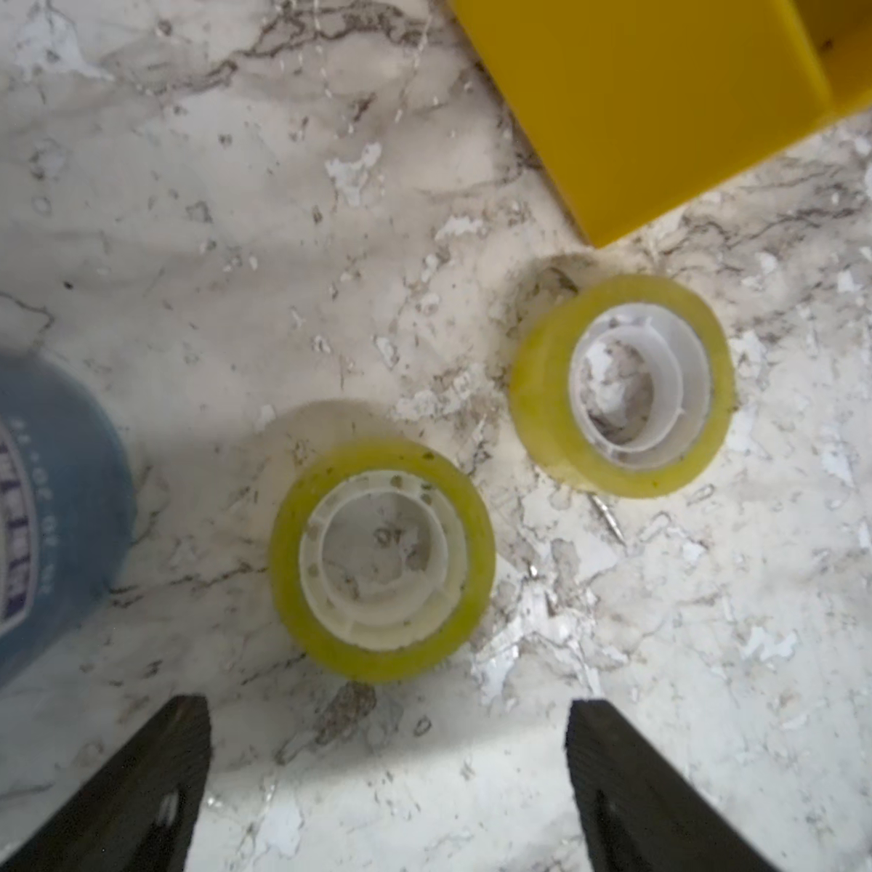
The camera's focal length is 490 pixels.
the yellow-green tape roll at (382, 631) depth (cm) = 10.8
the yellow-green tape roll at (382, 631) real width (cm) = 4.8
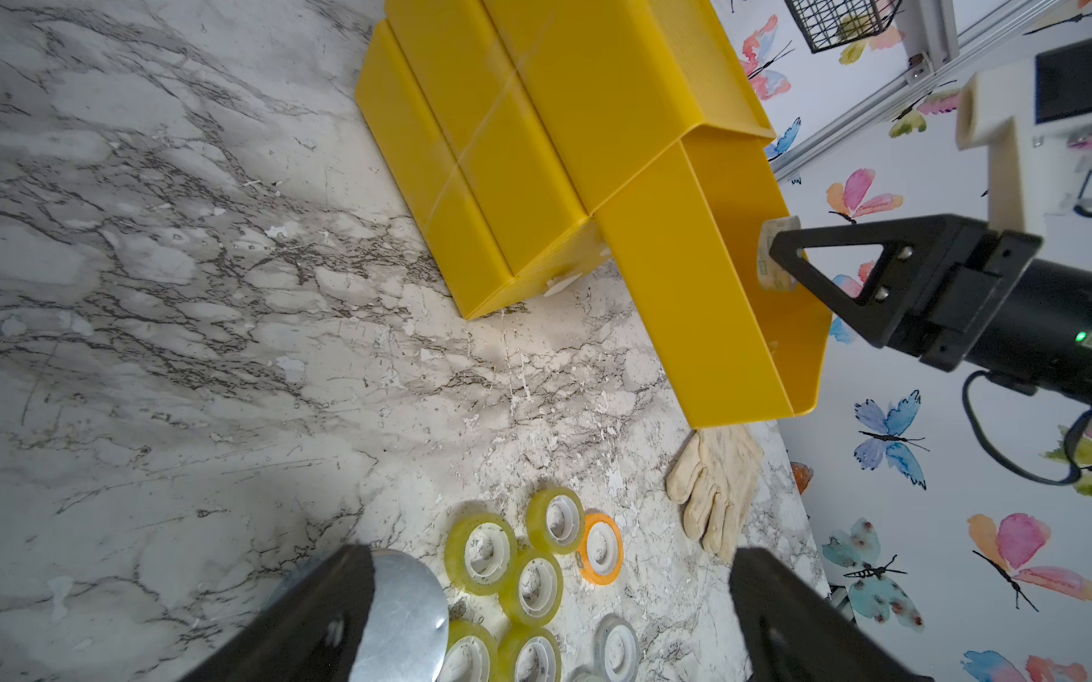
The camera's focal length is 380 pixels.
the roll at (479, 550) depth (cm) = 26.7
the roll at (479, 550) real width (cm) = 4.8
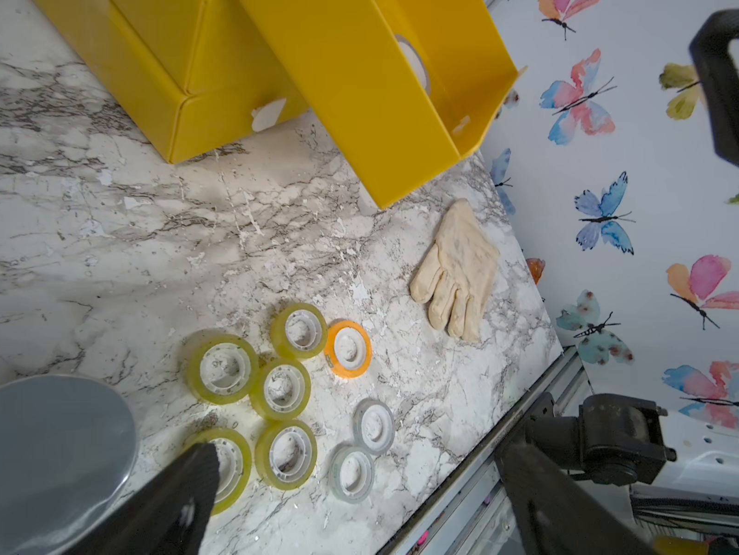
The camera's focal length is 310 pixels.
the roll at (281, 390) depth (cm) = 26.1
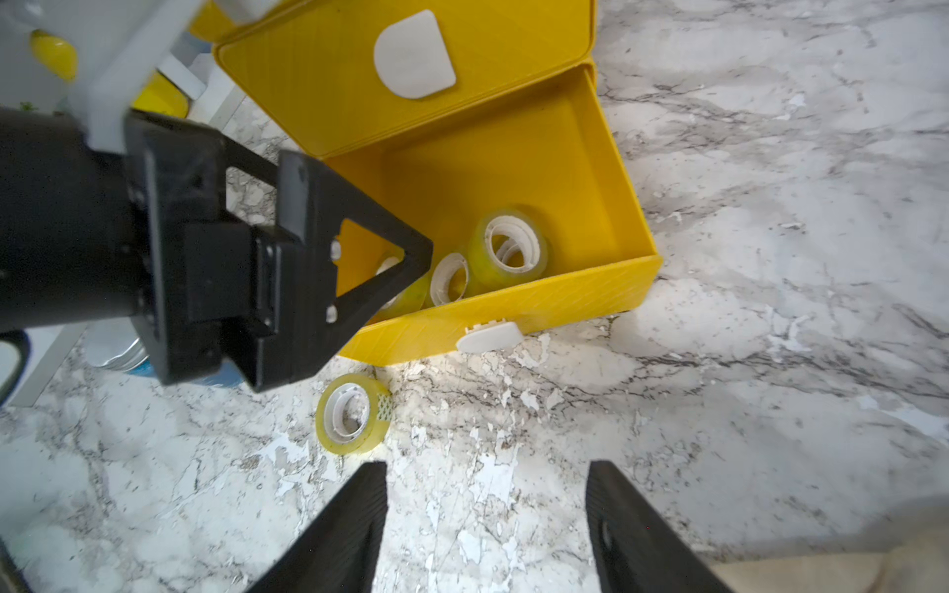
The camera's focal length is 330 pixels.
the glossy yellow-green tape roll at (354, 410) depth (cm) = 23.7
